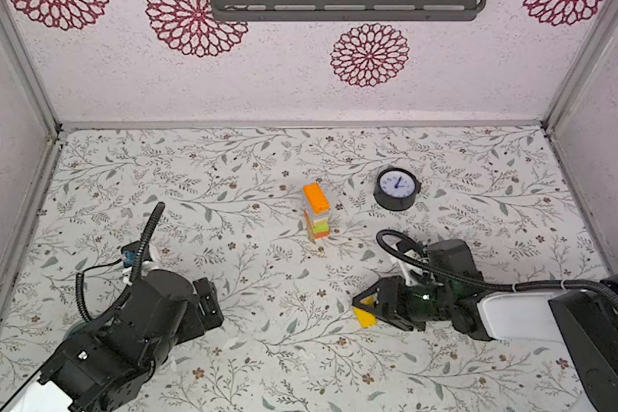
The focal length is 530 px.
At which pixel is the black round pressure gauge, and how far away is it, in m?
(397, 188), 1.093 m
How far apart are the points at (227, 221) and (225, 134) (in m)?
0.25
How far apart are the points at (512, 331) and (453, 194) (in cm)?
49.3
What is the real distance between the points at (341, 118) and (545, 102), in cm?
48.2
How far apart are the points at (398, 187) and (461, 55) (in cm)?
32.7
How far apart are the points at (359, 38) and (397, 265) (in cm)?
47.8
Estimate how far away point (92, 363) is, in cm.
53.6
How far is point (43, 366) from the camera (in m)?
0.53
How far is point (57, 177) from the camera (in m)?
1.15
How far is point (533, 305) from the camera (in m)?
0.60
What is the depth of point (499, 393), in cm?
85.6
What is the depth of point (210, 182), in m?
1.13
